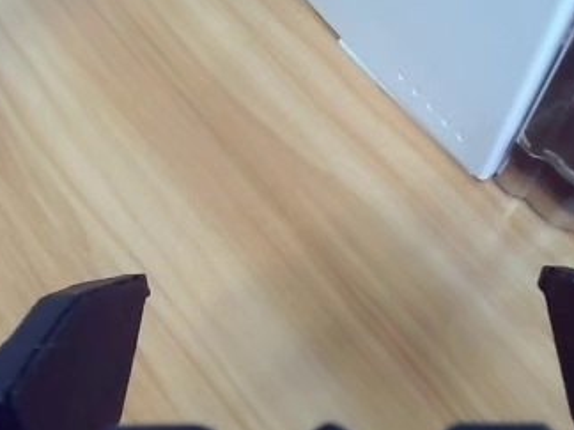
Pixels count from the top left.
How far from the camera would you say point (158, 186) is? Reply in plain English. Answer: Around 30.8 centimetres.
Depth of point (472, 30) from the viewer? Reply in plain English. Answer: It's about 22.2 centimetres away.
In this image, is point (204, 333) over 40 centimetres away from the camera? Answer: no
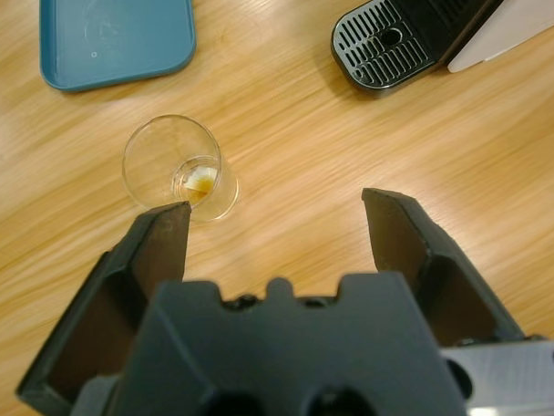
How far from the camera would you say point (508, 308) is? Reply in plain English. Answer: Around 24.3 centimetres.
Depth of point (209, 13) from the viewer? Reply in plain English. Answer: It's about 29.8 centimetres away.
In this image, is point (472, 28) over 9 centimetres away from the camera? Answer: yes
